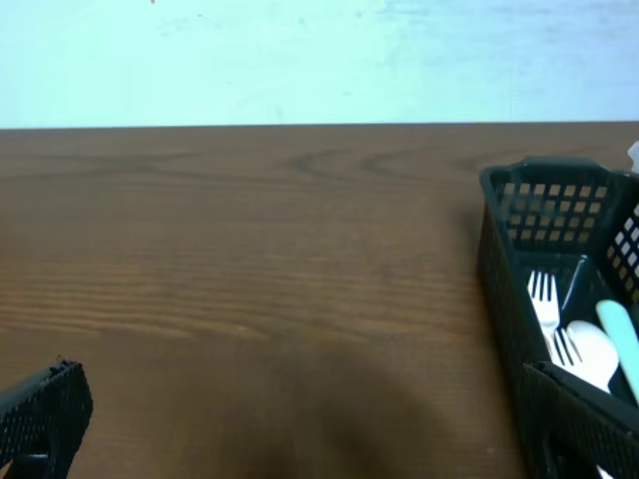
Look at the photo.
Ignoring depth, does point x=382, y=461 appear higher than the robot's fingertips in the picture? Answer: no
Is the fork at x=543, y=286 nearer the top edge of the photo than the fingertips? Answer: yes
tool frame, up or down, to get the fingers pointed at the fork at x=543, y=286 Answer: down
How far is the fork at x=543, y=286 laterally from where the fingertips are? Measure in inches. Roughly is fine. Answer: 8 to the right
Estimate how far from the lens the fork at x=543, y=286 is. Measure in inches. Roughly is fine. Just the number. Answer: 15
